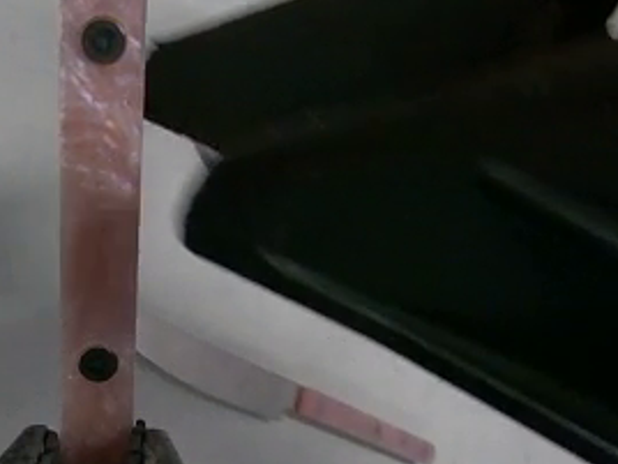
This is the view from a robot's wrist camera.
**What's the spatial distance between the surface at <427, 301> and the spoon near <98, 176>, in cm?**
4.8

**Looking at this photo, what's the depth of the surface at <427, 301>, in cm?**
11.7

**camera to the spoon near <98, 176> distance pls
Report lengths in cm.**
12.6

